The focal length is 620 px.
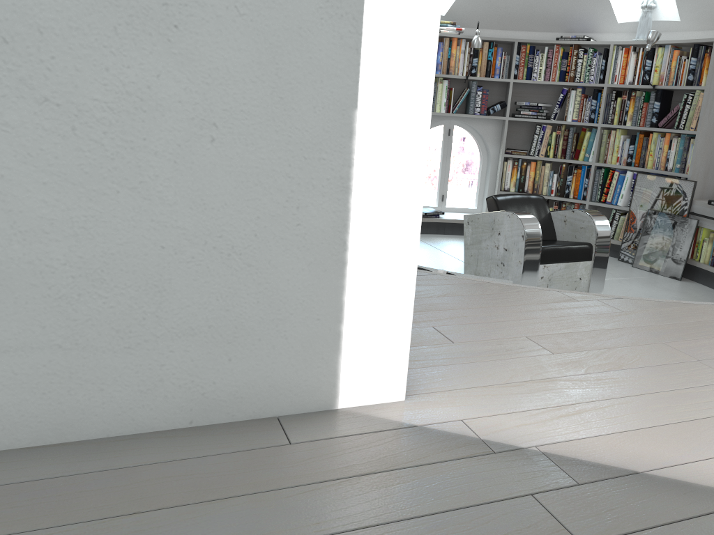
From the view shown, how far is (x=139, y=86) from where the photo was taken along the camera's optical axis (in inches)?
40.9

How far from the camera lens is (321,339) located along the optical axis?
50.3 inches

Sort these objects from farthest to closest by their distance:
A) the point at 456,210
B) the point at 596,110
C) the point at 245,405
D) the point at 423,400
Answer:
the point at 456,210 → the point at 596,110 → the point at 423,400 → the point at 245,405

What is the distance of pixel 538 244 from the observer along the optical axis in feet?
14.0

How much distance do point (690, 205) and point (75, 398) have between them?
5540mm

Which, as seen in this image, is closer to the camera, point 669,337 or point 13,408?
point 13,408

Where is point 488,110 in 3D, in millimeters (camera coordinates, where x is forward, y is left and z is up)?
(6427, -1367, 1442)

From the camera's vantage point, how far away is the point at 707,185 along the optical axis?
5541 mm

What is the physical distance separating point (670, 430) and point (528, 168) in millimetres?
5411

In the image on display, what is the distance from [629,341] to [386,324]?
93 centimetres

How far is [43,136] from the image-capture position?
39.6 inches

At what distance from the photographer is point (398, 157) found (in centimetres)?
124

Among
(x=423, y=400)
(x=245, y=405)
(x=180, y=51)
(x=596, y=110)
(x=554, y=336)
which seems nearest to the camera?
(x=180, y=51)

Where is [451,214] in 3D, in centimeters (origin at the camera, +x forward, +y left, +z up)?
(691, -106, 38)

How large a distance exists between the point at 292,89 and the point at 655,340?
139 centimetres

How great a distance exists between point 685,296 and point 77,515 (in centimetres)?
502

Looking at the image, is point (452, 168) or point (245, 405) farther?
point (452, 168)

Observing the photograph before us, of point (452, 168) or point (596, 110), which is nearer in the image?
point (596, 110)

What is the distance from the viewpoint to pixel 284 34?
110 cm

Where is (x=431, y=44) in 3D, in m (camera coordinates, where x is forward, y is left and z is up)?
(1.21, -0.15, 0.40)

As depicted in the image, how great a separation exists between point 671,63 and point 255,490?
583 centimetres

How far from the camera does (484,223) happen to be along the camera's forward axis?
15.1 ft

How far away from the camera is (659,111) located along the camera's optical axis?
572 cm
